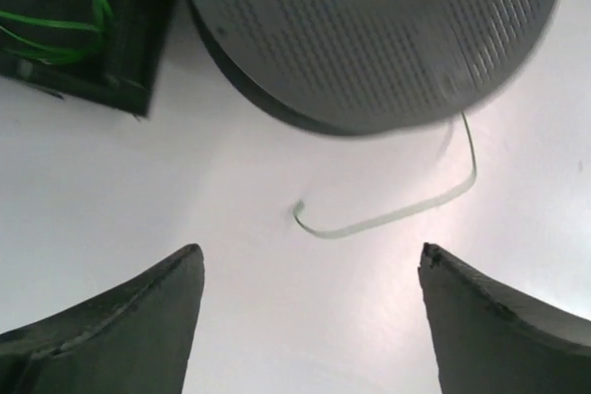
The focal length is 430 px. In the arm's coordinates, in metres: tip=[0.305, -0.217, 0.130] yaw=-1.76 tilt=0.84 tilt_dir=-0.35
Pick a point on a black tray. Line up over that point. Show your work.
Black tray: at (110, 80)
Spot straight below the gripper: (278, 219)
Error right in the image: about -0.085 m
Error up in the image: about 0.072 m
Image right, in the arm's axes = (cos(yaw), sin(yaw)) = (cos(-1.76), sin(-1.76)) = (-0.188, -0.982)
Image up, in the arm's axes = (-sin(yaw), cos(yaw)) = (0.982, -0.188)
Move = error right * image right + error up * image up = -0.085 * (-0.188, -0.982) + 0.072 * (0.982, -0.188) = (0.087, 0.070) m
Goal = tip + move = (0.305, -0.217) + (0.087, 0.070) = (0.392, -0.147) m
Length of the move = sqrt(0.087^2 + 0.070^2) = 0.112 m
Lined up before moving (within 0.02 m)? 0.112 >= 0.02, so no
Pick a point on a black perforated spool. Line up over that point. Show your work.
Black perforated spool: at (362, 55)
Spot straight below the gripper: (278, 219)
Error right in the image: about 0.034 m
Error up in the image: about 0.085 m
Image right, in the arm's axes = (cos(yaw), sin(yaw)) = (cos(-1.76), sin(-1.76)) = (-0.188, -0.982)
Image up, in the arm's axes = (-sin(yaw), cos(yaw)) = (0.982, -0.188)
Move = error right * image right + error up * image up = 0.034 * (-0.188, -0.982) + 0.085 * (0.982, -0.188) = (0.077, -0.049) m
Goal = tip + move = (0.305, -0.217) + (0.077, -0.049) = (0.382, -0.266) m
Length of the move = sqrt(0.077^2 + (-0.049)^2) = 0.091 m
Lined up before moving (within 0.02 m)? 0.091 >= 0.02, so no
